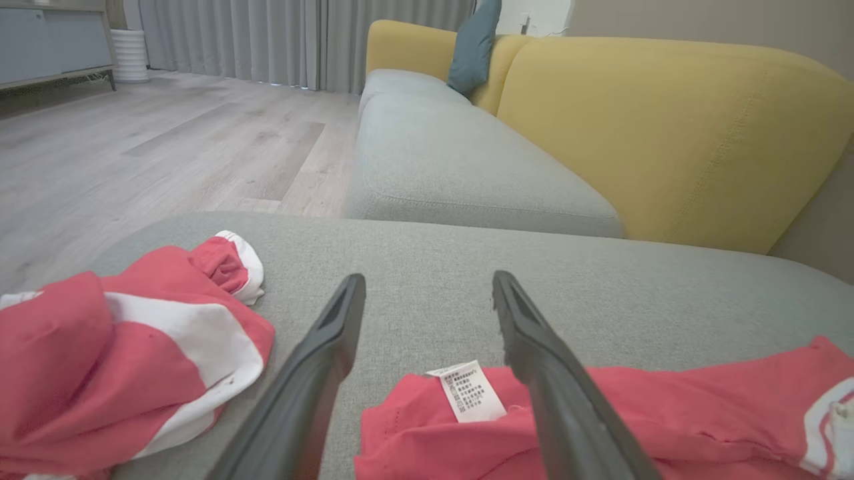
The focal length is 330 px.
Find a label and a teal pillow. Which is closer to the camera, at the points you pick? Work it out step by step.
Label: at (471, 392), depth ≈ 17.9 cm
Teal pillow: at (474, 46), depth ≈ 164.1 cm
Depths: 17.9 < 164.1
Closer: label
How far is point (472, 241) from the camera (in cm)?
39.3
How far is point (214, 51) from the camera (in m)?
3.01
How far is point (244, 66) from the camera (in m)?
3.10
